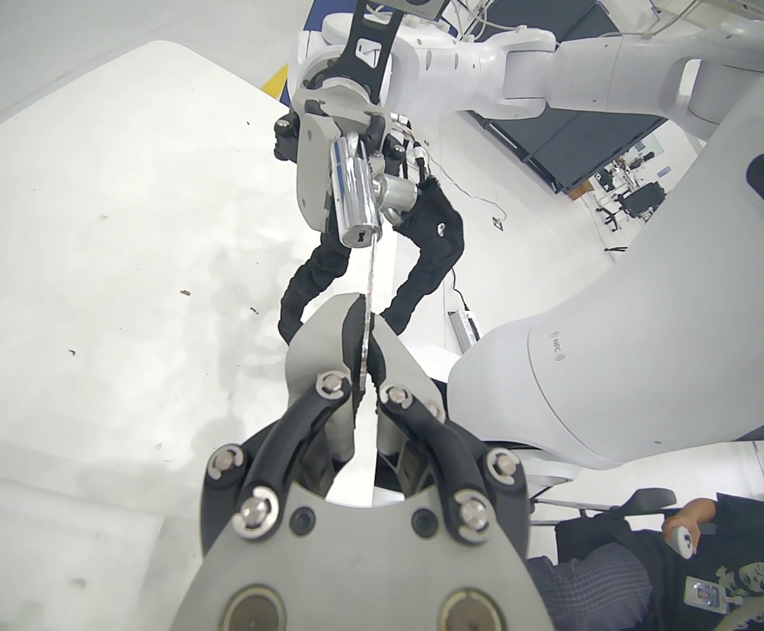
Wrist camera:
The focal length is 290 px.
<question>Work out how long the chrome lock is. Answer in centimetres. Number only.</question>
<answer>5.2</answer>
<question>Planning a pinch grasp: is the chrome lock narrower than the 4 centimetres finger gap?</question>
<answer>Yes.</answer>
<question>Need depth of the chrome lock from the camera. Answer in centimetres. Number only.</question>
<answer>12.3</answer>
<question>Checking: how far is the keyhole from my camera right now? Answer in centimetres. Number only.</question>
<answer>12.9</answer>
